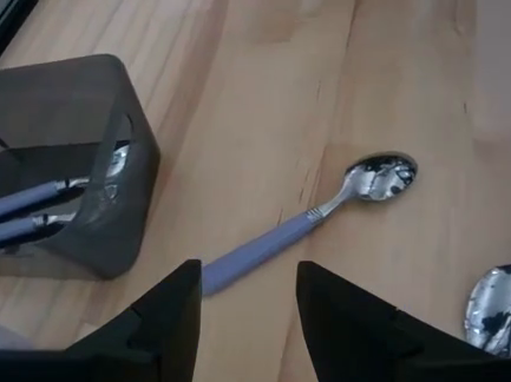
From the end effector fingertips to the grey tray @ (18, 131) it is 30.9 centimeters.
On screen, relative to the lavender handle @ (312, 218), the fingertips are lower.
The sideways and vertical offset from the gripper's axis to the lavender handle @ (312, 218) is 4.8 centimeters to the right and 3.0 centimeters down.
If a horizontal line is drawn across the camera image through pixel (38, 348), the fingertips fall above it.
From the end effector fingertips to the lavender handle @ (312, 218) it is 14.5 centimeters.
